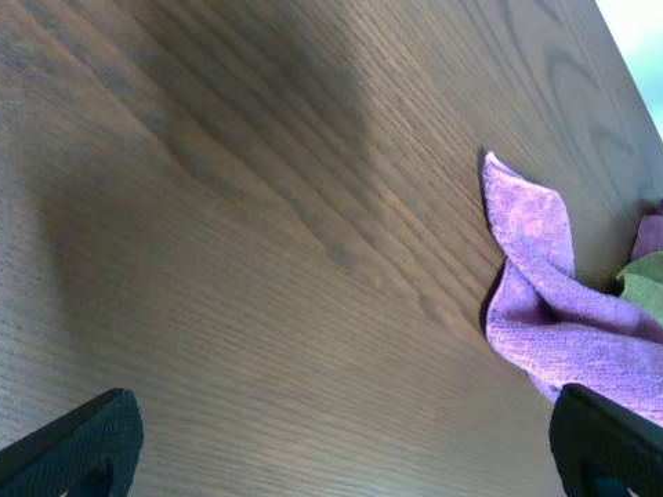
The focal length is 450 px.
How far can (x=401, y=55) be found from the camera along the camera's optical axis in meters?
0.27

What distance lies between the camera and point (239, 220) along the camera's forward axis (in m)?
0.21

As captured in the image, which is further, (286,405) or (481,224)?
(481,224)

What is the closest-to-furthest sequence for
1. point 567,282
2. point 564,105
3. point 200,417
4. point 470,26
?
1. point 200,417
2. point 470,26
3. point 567,282
4. point 564,105

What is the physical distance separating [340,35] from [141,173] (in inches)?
5.11

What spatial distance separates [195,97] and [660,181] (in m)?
0.59

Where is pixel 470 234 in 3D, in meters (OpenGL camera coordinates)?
(0.099, 0.010, -0.317)

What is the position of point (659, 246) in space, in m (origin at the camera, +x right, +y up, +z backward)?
(0.367, 0.002, -0.492)

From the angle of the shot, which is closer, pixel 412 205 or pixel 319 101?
pixel 319 101

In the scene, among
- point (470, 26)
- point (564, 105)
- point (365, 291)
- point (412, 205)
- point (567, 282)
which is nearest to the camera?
point (365, 291)

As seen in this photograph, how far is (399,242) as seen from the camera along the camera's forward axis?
27.5cm

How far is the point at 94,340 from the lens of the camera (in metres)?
0.17

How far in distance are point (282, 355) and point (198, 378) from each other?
0.145ft

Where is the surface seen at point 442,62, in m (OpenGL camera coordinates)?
(0.072, 0.121, -0.290)

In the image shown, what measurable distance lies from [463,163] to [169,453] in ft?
0.81

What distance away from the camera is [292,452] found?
235 millimetres

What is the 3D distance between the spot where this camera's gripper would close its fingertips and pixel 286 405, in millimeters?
146

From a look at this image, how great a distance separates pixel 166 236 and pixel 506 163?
0.853 ft

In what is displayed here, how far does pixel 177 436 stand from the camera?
198mm

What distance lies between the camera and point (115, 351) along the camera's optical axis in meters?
0.18

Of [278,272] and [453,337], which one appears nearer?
[278,272]

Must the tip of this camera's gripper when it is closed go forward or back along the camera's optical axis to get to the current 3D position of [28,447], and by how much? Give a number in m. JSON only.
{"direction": "back", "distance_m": 0.028}

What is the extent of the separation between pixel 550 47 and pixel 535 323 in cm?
23.0

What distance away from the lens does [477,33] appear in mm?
310

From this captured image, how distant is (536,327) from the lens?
332 millimetres

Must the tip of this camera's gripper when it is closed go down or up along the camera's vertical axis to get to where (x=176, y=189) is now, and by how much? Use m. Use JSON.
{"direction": "up", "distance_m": 0.059}

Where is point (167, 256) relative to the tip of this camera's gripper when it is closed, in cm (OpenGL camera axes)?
(-7.0, 3.1, -9.6)
